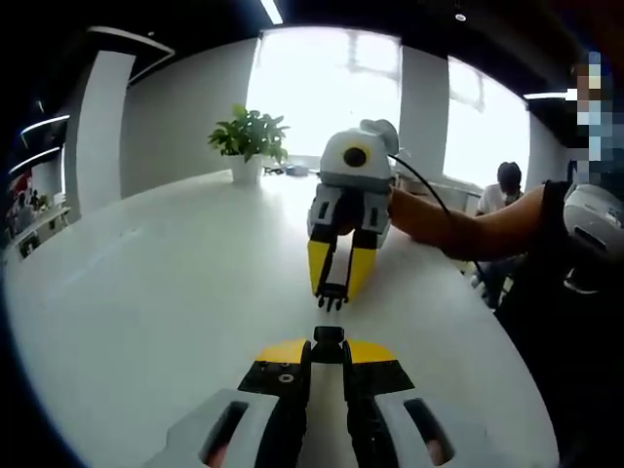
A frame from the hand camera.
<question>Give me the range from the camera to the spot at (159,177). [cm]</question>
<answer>About 207.4 cm.</answer>
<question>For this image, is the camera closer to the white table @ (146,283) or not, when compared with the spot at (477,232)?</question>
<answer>Yes.</answer>
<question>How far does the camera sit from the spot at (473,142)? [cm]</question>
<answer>About 185.8 cm.</answer>
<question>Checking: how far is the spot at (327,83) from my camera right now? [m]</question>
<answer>About 1.808 m.</answer>
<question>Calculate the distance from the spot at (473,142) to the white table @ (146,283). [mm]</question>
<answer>About 3040 mm.</answer>
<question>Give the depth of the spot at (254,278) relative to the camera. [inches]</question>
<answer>About 8.6 in.</answer>
